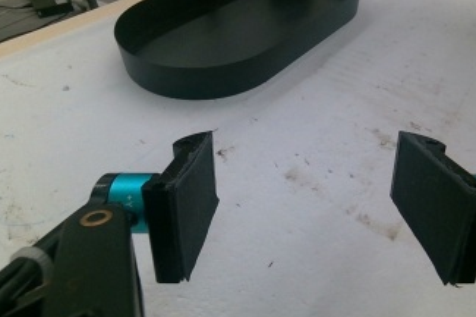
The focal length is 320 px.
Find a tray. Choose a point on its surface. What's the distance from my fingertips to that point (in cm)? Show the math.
Where the fingertips would meet: pixel (305, 168), depth ~ 11.2 cm
Tray: pixel (211, 37), depth ~ 32.1 cm
Ahead = object depth - fingertip depth = 32.1 - 11.2 = 20.9 cm
Right of the fingertips ~ -7.5 cm
Down from the fingertips ~ -12.1 cm
Total distance = sqrt(ahead**2 + right**2 + down**2) = sqrt(20.9**2 + (-7.5)**2 + (-12.1)**2) = 25.3 cm
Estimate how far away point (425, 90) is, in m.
0.269
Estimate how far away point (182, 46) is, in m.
0.309
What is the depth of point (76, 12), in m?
1.741
